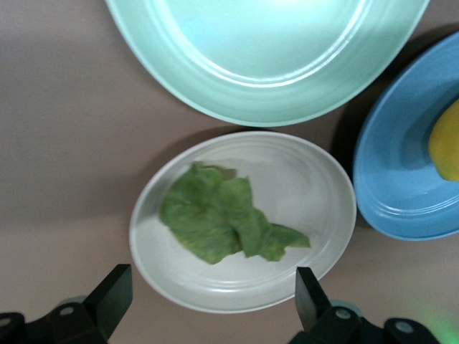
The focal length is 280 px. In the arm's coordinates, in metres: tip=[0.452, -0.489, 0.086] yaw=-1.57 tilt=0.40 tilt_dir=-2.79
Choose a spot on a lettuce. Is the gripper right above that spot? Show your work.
Lettuce: pixel (208, 209)
Where the gripper would land: (205, 211)
Error right in the picture ≈ 0.002 m
Error up in the picture ≈ 0.002 m
Picture right, in the arm's axes = (cos(yaw), sin(yaw)) = (cos(-1.57), sin(-1.57)) = (0.001, -1.000)
Picture up, in the arm's axes = (-sin(yaw), cos(yaw)) = (1.000, 0.001)
Move = error right · picture right + error up · picture up = 0.002 · (0.001, -1.000) + 0.002 · (1.000, 0.001) = (0.002, -0.002) m
Goal = tip + move = (0.452, -0.489) + (0.002, -0.002) = (0.454, -0.491) m
Distance to move = √(0.002² + (-0.002)²) = 0.003 m
Lined up (within 0.02 m)? 0.003 < 0.02, so yes
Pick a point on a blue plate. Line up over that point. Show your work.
Blue plate: pixel (405, 201)
Where the gripper would land: (205, 211)
Error right in the picture ≈ 0.198 m
Error up in the picture ≈ -0.019 m, ignoring height (the point only appears above the landing spot because of the viewpoint)
Picture right, in the arm's axes = (cos(yaw), sin(yaw)) = (cos(-1.57), sin(-1.57)) = (0.001, -1.000)
Picture up, in the arm's axes = (-sin(yaw), cos(yaw)) = (1.000, 0.001)
Move = error right · picture right + error up · picture up = 0.198 · (0.001, -1.000) + (-0.019) · (1.000, 0.001) = (-0.019, -0.198) m
Goal = tip + move = (0.452, -0.489) + (-0.019, -0.198) = (0.433, -0.687) m
Distance to move = √((-0.019)² + (-0.198)²) = 0.199 m
Lined up already (within 0.02 m)? 0.199 ≥ 0.02, so no
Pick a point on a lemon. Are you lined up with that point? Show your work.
Lemon: pixel (443, 140)
Where the gripper would land: (205, 211)
Error right in the picture ≈ 0.196 m
Error up in the picture ≈ 0.052 m
Picture right, in the arm's axes = (cos(yaw), sin(yaw)) = (cos(-1.57), sin(-1.57)) = (0.001, -1.000)
Picture up, in the arm's axes = (-sin(yaw), cos(yaw)) = (1.000, 0.001)
Move = error right · picture right + error up · picture up = 0.196 · (0.001, -1.000) + 0.052 · (1.000, 0.001) = (0.052, -0.196) m
Goal = tip + move = (0.452, -0.489) + (0.052, -0.196) = (0.504, -0.685) m
Distance to move = √(0.052² + (-0.196)²) = 0.203 m
Lined up (within 0.02 m)? 0.203 ≥ 0.02, so no
